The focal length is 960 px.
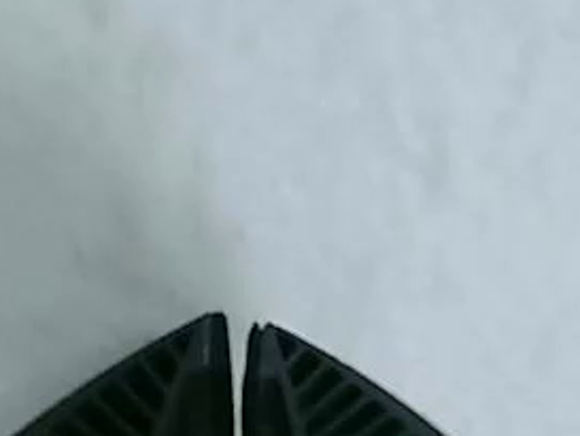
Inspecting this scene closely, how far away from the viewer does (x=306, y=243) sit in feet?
0.418

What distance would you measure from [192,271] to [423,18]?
0.045 meters

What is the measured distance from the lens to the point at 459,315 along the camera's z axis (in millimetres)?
131

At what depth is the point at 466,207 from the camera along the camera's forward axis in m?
0.129

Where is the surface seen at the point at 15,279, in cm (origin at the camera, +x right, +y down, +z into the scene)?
(-3.5, 0.8, 12.3)

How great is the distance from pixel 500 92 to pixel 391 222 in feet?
0.073

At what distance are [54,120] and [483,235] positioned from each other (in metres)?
0.059

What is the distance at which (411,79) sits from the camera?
12.5 cm

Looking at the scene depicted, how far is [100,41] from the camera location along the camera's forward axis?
12.0cm

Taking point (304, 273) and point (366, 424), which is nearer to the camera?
point (366, 424)

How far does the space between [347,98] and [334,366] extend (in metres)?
0.035

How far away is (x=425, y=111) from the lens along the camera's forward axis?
0.126 m

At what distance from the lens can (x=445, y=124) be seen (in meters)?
0.127

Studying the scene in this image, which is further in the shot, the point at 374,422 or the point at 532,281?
the point at 532,281

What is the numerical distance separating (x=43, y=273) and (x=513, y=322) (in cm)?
6.4

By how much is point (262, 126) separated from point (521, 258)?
1.57 inches

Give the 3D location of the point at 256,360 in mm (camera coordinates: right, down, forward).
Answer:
(-4, 18, 118)

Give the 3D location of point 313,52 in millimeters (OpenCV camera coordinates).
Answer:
(3, -21, 123)

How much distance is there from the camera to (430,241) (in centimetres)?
12.9

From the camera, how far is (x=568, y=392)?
0.135 metres
